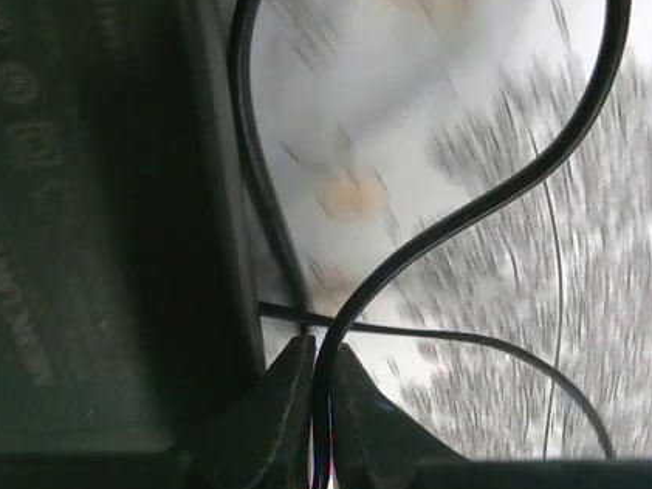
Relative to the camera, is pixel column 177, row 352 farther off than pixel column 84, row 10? yes
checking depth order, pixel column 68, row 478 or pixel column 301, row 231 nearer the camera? pixel column 68, row 478
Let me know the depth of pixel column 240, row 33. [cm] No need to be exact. 11
